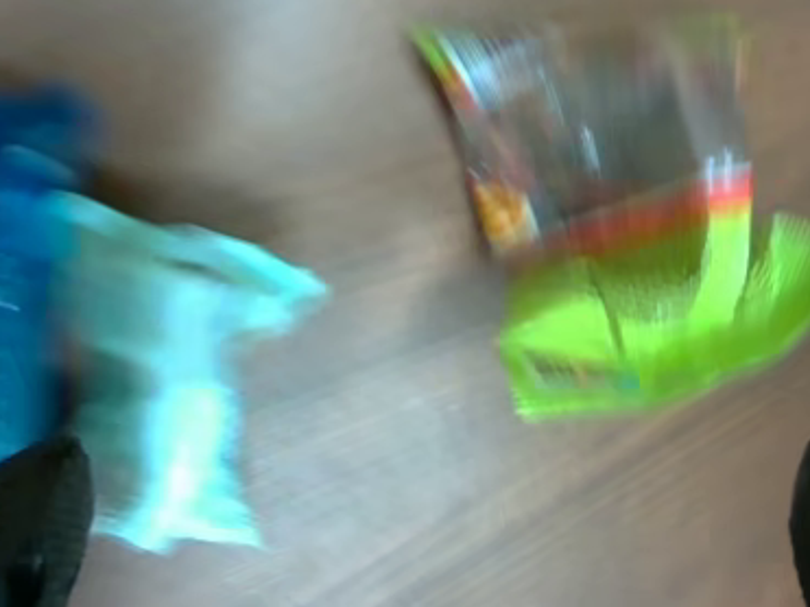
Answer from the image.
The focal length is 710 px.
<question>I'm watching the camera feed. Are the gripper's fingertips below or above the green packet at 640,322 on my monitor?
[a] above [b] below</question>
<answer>[b] below</answer>
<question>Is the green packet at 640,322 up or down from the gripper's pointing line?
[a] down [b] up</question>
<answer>[a] down</answer>
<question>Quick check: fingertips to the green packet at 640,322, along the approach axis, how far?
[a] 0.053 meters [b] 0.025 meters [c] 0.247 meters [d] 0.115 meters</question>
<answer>[d] 0.115 meters</answer>
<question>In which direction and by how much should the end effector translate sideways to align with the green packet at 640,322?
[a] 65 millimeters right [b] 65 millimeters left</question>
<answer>[a] 65 millimeters right</answer>
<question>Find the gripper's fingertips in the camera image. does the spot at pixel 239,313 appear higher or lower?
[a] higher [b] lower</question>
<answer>[a] higher</answer>
